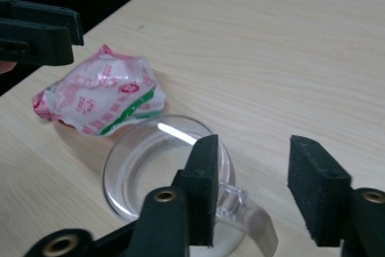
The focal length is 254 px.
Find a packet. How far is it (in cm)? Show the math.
Position in the image: (98, 88)
Opposite edges: (68, 125), (149, 65)
Size in the image = sqrt((149 - 68)^2 + (125 - 65)^2) = 101 px
Actual size: about 11.5 cm
Depth = focal length * actual size / size in the image = 254 * 11.5 / 101 = 28.9 cm
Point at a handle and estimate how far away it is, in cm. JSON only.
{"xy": [248, 216], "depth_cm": 14.3}
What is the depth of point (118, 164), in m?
0.17
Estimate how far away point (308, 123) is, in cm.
28.1
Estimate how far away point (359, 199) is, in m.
0.07
